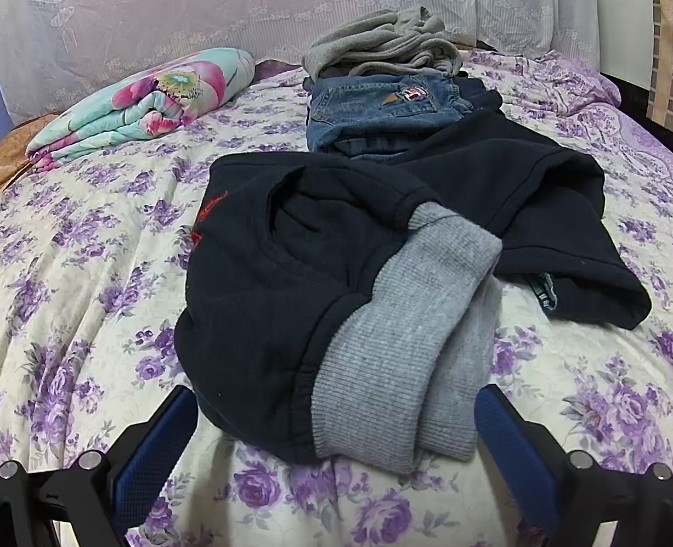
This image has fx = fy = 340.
depth at pixel [192, 546] (centimetres) ... 8.4
closer one (pixel [286, 16], pixel [484, 363]) ... pixel [484, 363]
pixel [261, 400] camera distance (centimetres) ... 10.6
viewer distance to pixel [227, 87] (centimetres) ... 59.5
pixel [84, 394] camera distance (centimetres) ... 13.6
pixel [316, 81] distance to camera (centimetres) ... 39.9
